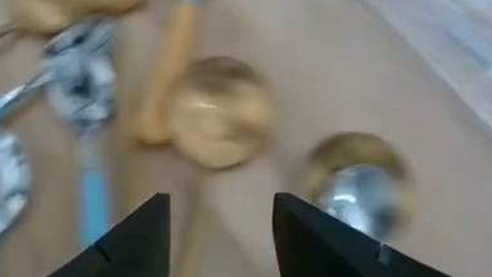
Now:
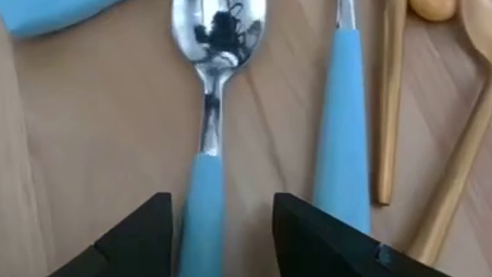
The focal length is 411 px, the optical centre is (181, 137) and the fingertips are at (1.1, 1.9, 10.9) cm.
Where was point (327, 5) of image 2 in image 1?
[76, 154]
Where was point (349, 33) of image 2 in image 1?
[93, 169]
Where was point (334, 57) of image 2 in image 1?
[82, 189]
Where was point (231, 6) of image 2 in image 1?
out of view
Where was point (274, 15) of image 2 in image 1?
[39, 172]
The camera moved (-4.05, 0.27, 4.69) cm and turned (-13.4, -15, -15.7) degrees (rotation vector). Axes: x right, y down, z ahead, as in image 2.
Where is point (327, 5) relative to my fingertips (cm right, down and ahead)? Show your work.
Same point in image 1: (76, 154)
Lens distortion: small
With the camera's turn undone = (76, 154) rotated by (13.4, 15, 15.7) degrees = (196, 44)
Shift in x = 196 - 327 = -131 px
Pixels from centre = 196 - 181 = 15 px
Depth = (focal length * move right - pixels from centre * move ahead) / shift = (411 * (-4.05) - 15 * 4.69) / (-131) = (-1664.55 - 70.35) / (-131) = -1734.9 / (-131) = 13.2 cm
Right of the camera = (x - centre x) * depth / focal length = (327 - 181) * 13.2 / 411 = 4.7 cm
Down from the camera = (y - centre y) * depth / focal length = (5 - 137) * 13.2 / 411 = -4.2 cm
Offset = (right, down, depth) - fingertips = (4.7, -4.2, 13.2) - (1.1, 1.9, 10.9) = (3.6, -6.1, 2.3) cm
Between the fingers? no
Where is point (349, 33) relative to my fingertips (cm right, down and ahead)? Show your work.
Same point in image 1: (93, 169)
Lens distortion: small
With the camera's turn undone = (93, 169) rotated by (13.4, 15, 15.7) degrees = (209, 63)
Shift in x = 209 - 349 = -140 px
Pixels from centre = 209 - 181 = 28 px
Depth = (focal length * move right - pixels from centre * move ahead) / shift = (411 * (-4.05) - 28 * 4.69) / (-140) = (-1664.55 - 131.32) / (-140) = -1795.87 / (-140) = 12.8 cm
Right of the camera = (x - centre x) * depth / focal length = (349 - 181) * 12.8 / 411 = 5.2 cm
Down from the camera = (y - centre y) * depth / focal length = (33 - 137) * 12.8 / 411 = -3.2 cm
Offset = (right, down, depth) - fingertips = (5.2, -3.2, 12.8) - (1.1, 1.9, 10.9) = (4.1, -5.1, 1.9) cm
Between the fingers? no
